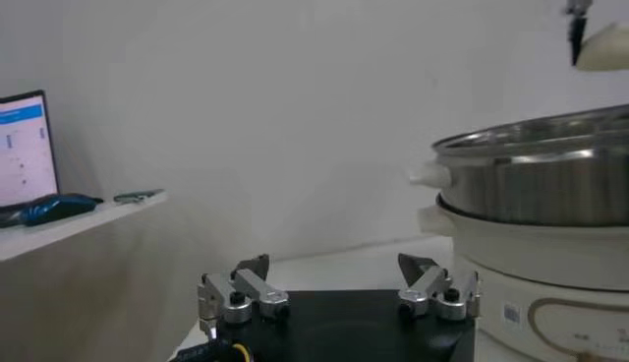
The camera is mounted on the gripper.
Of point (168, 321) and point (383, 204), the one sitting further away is point (168, 321).
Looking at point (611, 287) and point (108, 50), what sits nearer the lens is point (611, 287).
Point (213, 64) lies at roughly 701 mm from the camera.
